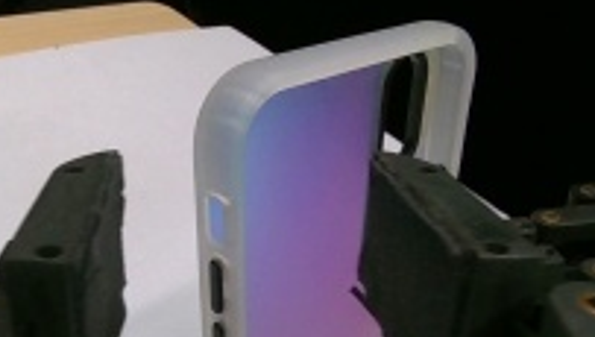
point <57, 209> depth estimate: 86 millimeters
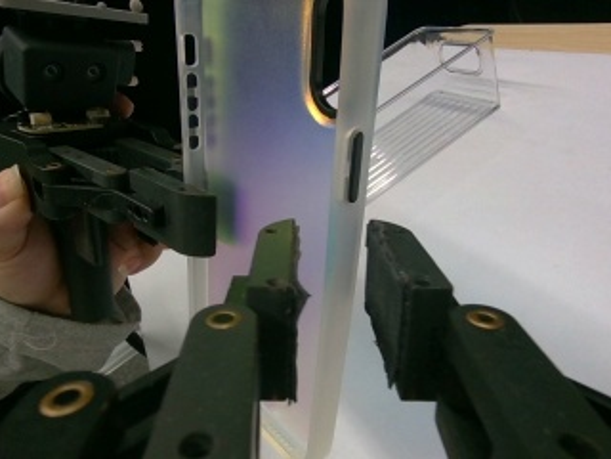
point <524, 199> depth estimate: 301 millimeters
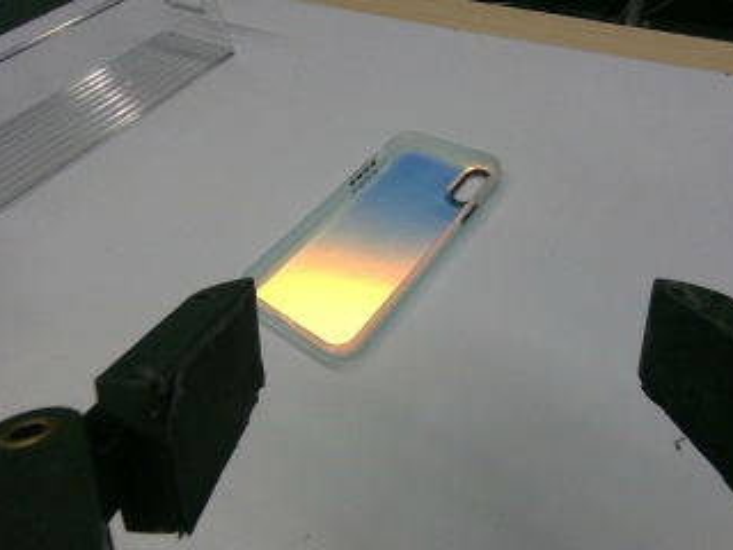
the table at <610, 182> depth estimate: 265 millimeters
